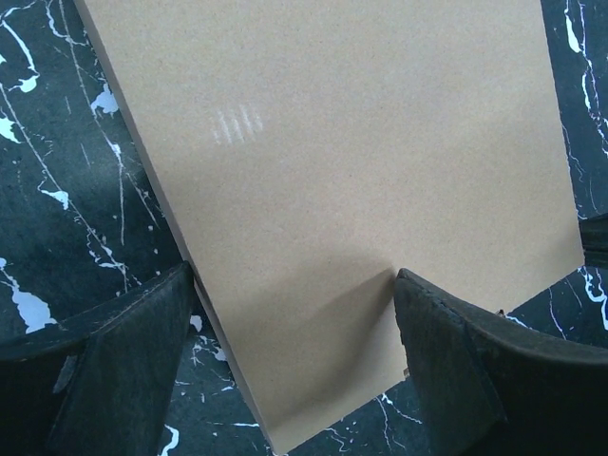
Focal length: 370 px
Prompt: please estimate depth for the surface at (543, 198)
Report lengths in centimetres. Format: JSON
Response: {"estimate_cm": 17.7}

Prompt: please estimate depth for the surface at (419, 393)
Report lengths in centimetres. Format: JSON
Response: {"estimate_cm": 11.9}

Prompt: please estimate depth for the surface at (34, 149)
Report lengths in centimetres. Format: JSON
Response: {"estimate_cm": 15.4}

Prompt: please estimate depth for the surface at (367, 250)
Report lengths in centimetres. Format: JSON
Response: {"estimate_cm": 14.4}

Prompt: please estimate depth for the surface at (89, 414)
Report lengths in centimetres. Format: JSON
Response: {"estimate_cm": 7.6}

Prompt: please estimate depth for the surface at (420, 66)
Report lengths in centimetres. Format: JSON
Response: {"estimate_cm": 14.6}

